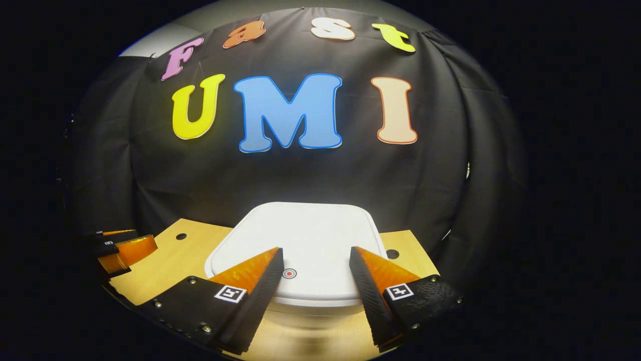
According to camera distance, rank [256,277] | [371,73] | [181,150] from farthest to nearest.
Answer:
[181,150], [371,73], [256,277]

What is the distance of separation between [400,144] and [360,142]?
15.0 cm

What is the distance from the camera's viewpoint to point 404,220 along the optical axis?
23.38 inches

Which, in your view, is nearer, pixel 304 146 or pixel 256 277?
pixel 256 277

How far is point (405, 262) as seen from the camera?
1.376ft

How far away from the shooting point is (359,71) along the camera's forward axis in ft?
1.287

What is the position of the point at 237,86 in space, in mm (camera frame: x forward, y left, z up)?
(405, 275, 382)

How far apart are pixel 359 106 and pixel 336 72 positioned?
157 mm

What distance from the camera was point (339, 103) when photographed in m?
0.437

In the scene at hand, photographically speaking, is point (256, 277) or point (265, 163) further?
point (265, 163)

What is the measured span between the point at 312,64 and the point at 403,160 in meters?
0.488

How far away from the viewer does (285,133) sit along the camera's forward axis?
18.49 inches

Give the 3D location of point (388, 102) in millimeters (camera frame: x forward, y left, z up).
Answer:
(431, -238, 309)

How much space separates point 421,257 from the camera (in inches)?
16.88

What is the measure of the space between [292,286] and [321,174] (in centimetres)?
42.9

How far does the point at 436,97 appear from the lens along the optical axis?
400mm

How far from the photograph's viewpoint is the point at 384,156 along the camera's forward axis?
0.499 meters

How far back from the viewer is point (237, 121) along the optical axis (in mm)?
455

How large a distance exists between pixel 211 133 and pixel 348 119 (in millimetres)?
484

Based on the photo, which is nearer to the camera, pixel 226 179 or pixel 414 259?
pixel 414 259

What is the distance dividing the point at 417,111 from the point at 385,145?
0.677ft

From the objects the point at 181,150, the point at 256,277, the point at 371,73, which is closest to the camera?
the point at 256,277

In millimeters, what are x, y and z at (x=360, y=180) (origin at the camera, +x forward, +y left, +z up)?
(529, -147, 16)
